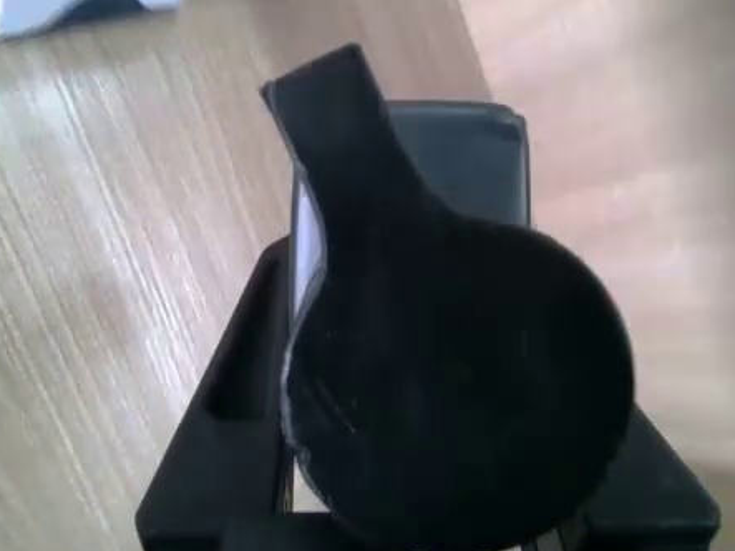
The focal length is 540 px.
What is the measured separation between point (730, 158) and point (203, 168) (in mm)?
349

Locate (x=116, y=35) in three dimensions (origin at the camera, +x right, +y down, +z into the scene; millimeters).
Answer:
(-140, -134, 299)

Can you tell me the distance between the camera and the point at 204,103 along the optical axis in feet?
1.074

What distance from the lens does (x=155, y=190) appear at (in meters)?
0.303

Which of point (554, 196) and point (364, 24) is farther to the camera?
point (554, 196)

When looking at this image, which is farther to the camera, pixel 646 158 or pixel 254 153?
pixel 646 158

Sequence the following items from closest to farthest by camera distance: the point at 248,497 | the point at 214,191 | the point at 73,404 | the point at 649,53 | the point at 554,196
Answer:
1. the point at 248,497
2. the point at 73,404
3. the point at 214,191
4. the point at 649,53
5. the point at 554,196

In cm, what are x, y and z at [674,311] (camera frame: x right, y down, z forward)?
(24.2, 2.8, 44.4)

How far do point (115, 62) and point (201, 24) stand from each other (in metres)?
0.063

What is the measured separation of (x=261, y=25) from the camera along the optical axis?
358 mm

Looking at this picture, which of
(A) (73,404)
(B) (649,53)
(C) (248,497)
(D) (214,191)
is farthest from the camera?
(B) (649,53)

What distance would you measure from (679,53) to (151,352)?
1.286 ft

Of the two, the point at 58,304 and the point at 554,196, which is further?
the point at 554,196

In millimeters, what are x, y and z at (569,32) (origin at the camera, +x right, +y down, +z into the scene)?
(154, -185, 425)

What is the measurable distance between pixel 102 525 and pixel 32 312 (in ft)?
0.374

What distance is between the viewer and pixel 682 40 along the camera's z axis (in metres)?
0.378

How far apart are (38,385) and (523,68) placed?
0.419 metres

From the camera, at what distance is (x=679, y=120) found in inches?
15.59

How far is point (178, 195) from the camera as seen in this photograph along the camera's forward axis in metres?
0.311

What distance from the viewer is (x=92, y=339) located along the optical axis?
10.84 inches

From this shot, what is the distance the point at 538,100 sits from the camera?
1.510 ft

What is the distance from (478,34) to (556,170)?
0.134 metres

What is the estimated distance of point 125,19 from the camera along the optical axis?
0.302 metres
